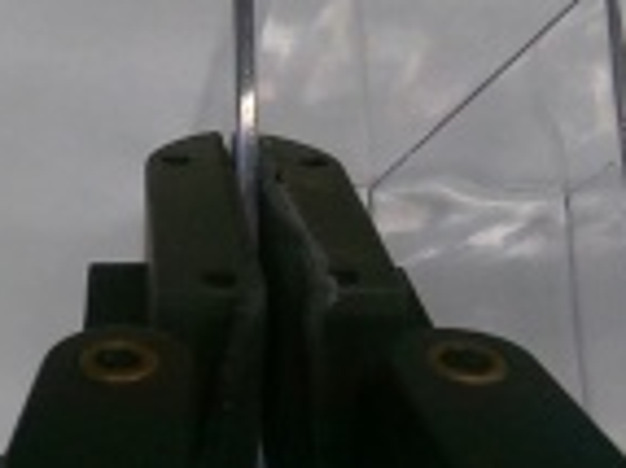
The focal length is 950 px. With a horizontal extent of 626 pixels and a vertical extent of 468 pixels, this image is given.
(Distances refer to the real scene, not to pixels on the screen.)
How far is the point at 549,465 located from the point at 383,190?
14.2 cm

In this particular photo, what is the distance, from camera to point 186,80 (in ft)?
0.660

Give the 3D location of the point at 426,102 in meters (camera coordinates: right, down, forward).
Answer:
(0.021, -0.026, 0.191)

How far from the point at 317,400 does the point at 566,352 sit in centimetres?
14.1

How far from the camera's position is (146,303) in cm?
8.9

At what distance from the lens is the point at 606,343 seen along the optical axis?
218mm

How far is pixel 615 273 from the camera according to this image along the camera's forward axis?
0.725 ft

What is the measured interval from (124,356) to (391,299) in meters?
0.023

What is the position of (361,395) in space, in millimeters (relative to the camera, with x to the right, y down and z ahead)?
(4, 14, 84)

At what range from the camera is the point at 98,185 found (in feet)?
0.626

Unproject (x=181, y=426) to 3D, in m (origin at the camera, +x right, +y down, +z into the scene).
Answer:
(-0.009, 0.014, 0.067)

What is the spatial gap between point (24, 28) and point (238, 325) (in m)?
0.131

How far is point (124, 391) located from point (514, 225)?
0.511 ft

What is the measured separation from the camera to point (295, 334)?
0.090 m

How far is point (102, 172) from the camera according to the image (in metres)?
0.192

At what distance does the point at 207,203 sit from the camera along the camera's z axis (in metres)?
0.098

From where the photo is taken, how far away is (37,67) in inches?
7.52
